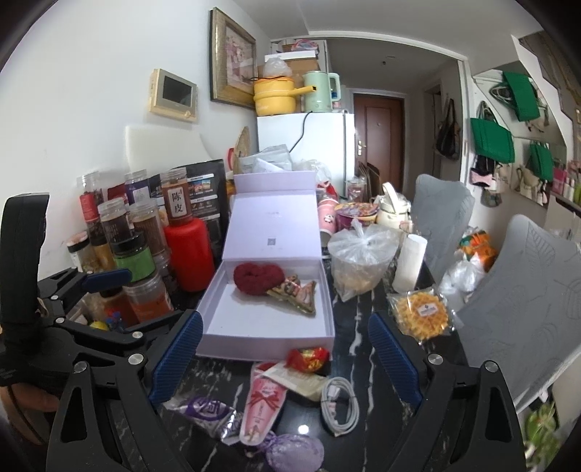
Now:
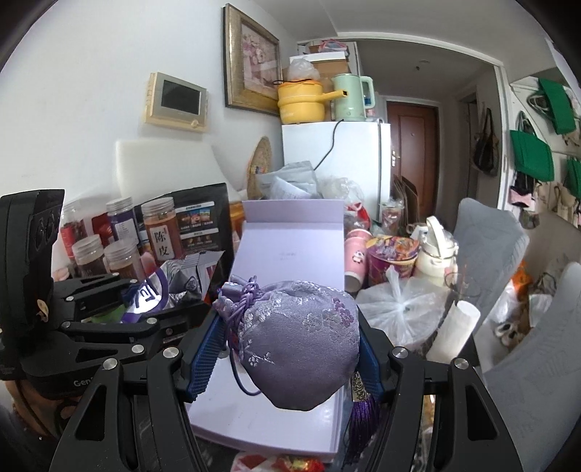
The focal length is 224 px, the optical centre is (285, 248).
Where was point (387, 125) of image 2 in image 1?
[352, 116]
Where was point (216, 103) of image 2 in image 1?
[203, 97]
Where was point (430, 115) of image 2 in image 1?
[396, 106]
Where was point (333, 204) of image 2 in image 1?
[308, 175]
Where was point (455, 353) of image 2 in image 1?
[414, 278]
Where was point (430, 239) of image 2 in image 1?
[386, 200]
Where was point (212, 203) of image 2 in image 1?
[212, 175]
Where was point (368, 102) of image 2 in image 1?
[334, 96]
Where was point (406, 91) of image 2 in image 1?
[372, 84]
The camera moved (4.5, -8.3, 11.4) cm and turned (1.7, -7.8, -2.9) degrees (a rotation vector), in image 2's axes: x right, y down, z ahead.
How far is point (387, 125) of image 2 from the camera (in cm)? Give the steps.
Same point in image 1: (352, 116)
Lens distortion: too large to triangulate
Estimated depth ≈ 80.2 cm
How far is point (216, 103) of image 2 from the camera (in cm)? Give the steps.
Same point in image 1: (203, 97)
Lens distortion: too large to triangulate
Estimated depth ≈ 64.2 cm
